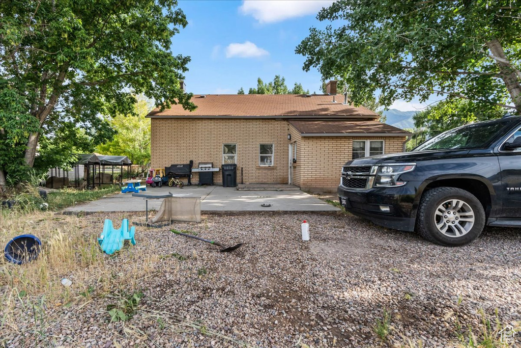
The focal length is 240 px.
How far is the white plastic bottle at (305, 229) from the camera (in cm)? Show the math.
Endpoints: (304, 220), (306, 241)
Real size ≈ 32.2 cm
Size in the image = √((306 - 304)² + (241 - 220)²) = 21 px
Depth = focal length × real size / size in the image = 240 × 32.2 / 21 = 368.0 cm
